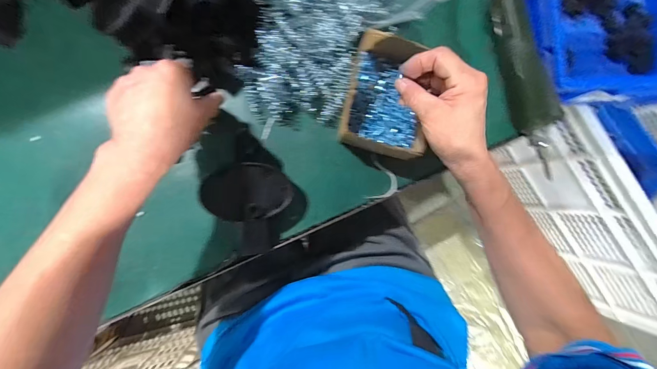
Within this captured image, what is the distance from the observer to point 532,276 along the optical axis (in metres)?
0.299

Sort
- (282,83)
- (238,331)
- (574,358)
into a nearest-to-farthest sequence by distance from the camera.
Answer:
1. (574,358)
2. (282,83)
3. (238,331)

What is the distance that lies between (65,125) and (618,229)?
997 millimetres

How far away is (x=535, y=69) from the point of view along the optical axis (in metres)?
0.380

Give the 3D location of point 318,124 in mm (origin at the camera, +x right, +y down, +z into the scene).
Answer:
(-13, -75, 379)

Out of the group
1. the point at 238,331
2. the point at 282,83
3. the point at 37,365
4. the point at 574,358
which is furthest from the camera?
the point at 238,331

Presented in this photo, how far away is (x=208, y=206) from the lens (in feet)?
1.079

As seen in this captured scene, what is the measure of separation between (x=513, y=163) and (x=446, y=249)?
0.375 metres

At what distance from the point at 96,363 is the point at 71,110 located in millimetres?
815

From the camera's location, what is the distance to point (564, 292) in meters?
0.287

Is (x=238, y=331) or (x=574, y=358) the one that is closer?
(x=574, y=358)

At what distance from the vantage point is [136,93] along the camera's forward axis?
0.256 m

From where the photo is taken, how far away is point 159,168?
0.814 ft

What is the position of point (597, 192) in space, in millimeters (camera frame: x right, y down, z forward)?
(555, 16, 624)

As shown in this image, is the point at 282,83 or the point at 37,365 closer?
the point at 37,365

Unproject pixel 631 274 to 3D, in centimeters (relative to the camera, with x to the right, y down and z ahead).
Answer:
(66.7, 19.9, 66.8)

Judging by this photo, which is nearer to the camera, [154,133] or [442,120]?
[154,133]

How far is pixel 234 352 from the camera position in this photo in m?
0.382

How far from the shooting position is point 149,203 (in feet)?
1.207

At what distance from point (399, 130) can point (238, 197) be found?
21.0cm

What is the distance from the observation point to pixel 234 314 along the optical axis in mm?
417

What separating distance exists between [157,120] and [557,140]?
0.730 meters

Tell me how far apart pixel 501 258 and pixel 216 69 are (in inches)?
15.42
